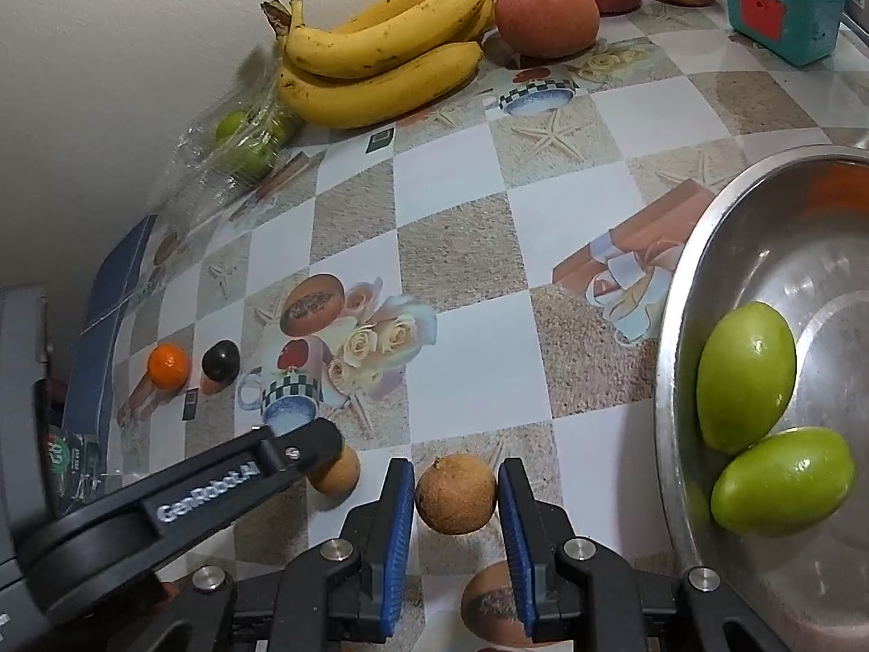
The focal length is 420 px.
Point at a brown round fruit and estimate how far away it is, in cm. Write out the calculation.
Position in the image: (456, 493)
Edges: (455, 453), (455, 535)
Span in the image = 535 - 453 = 82 px
Real span ≈ 2.4 cm
Depth = focal length * real span / span in the image = 420 * 2.4 / 82 = 12.3 cm
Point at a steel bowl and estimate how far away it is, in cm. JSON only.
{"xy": [691, 303], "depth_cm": 12.7}
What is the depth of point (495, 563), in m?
0.16
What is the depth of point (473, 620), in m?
0.15
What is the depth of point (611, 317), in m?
0.17
